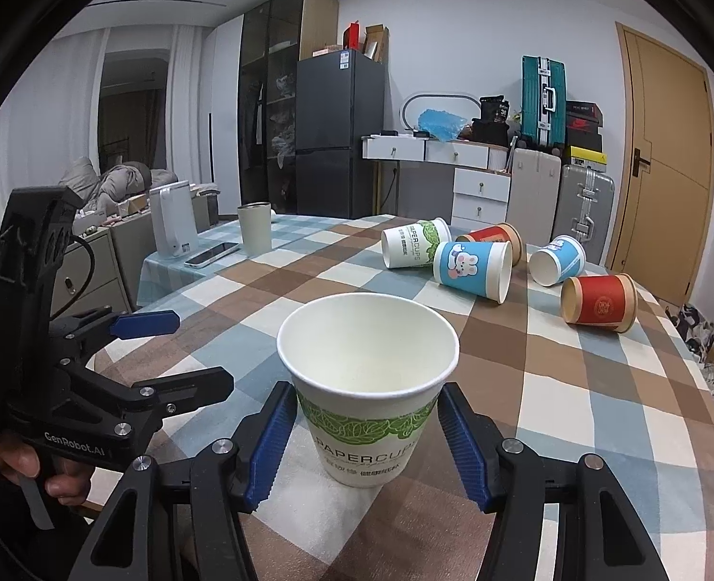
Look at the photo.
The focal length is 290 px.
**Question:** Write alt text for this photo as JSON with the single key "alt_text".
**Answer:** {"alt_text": "A white paper cup with a green leafy band stands between blue-padded gripper jaws, with more paper cups lying on their sides behind it."}

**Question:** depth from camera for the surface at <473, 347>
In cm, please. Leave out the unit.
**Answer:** 24.1

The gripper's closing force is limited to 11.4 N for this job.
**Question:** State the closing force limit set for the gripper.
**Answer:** 11.4 N

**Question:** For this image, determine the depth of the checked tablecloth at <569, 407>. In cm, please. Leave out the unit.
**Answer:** 16.6

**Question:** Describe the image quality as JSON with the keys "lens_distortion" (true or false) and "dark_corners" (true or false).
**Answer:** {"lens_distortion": true, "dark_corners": true}

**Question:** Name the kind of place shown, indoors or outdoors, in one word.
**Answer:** Indoors

